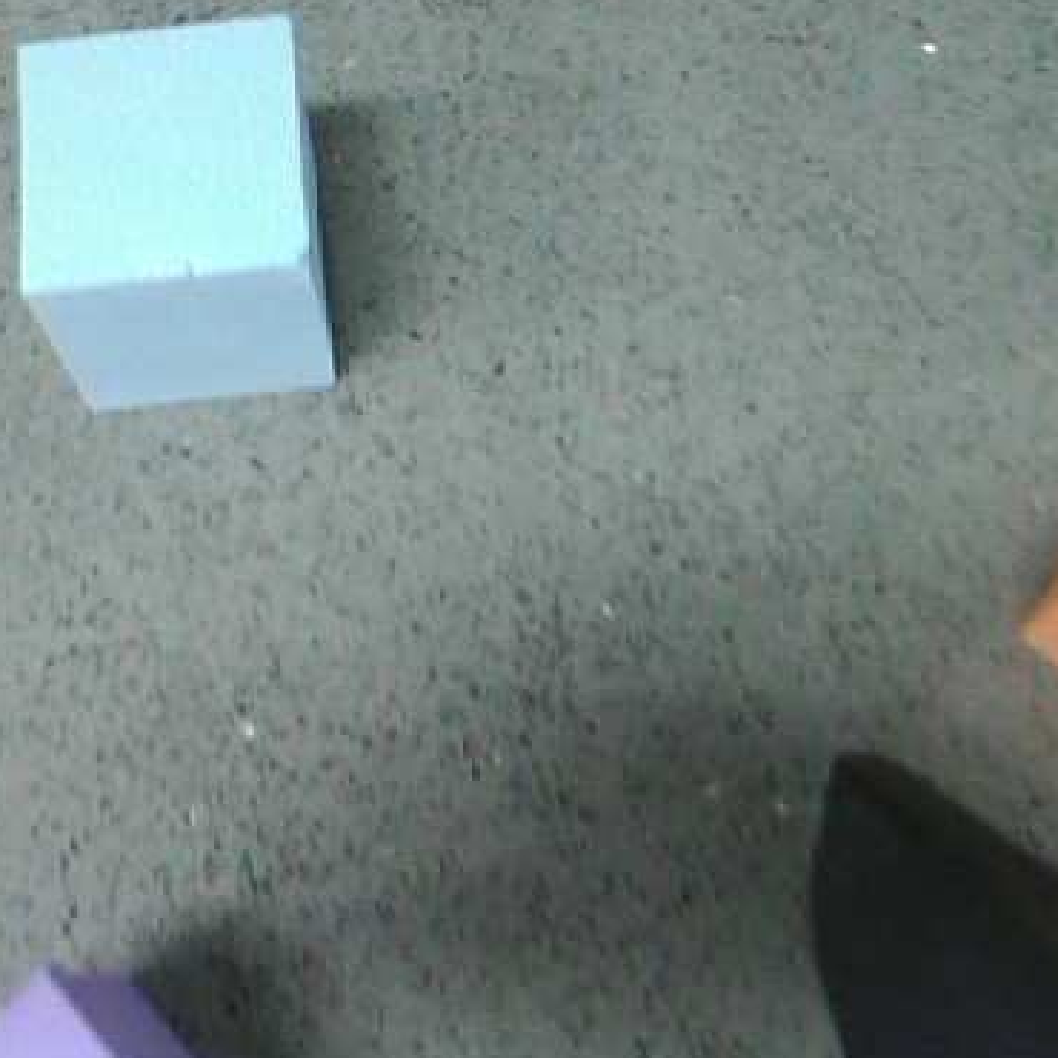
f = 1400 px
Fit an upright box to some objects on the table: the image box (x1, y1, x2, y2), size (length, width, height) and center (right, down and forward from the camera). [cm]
light blue cube: [17, 17, 335, 409], [6.4, 6.0, 6.0], [-7.6, -6.8, 31.3] cm

